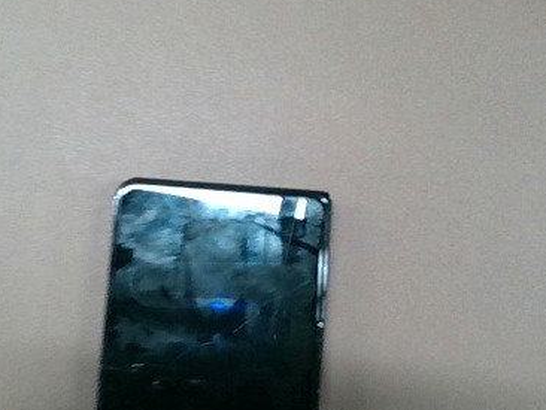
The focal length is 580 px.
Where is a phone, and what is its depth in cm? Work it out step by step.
Pixel: (208, 382)
Edges: (101, 376), (318, 391)
Apparent size = √((318 - 101)² + (391 - 376)²) = 218 px
Real size ≈ 6.9 cm
Depth = focal length × real size / apparent size = 580 × 6.9 / 218 = 18.4 cm
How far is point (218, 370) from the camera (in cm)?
18.2
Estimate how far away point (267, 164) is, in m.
0.200
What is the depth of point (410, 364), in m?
0.194
